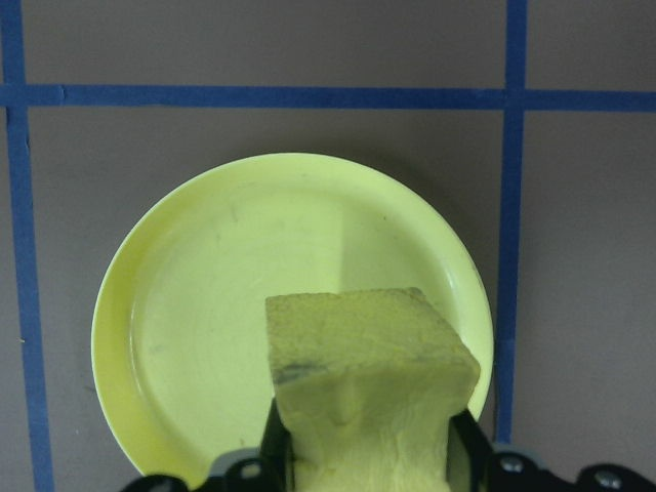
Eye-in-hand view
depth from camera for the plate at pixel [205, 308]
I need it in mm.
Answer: 232 mm
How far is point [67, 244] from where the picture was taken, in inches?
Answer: 9.0 in
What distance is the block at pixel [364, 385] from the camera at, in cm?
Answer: 13.1 cm
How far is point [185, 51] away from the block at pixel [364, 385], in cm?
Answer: 17.6 cm
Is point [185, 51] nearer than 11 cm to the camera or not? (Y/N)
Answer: N
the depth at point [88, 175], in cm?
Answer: 22.6 cm
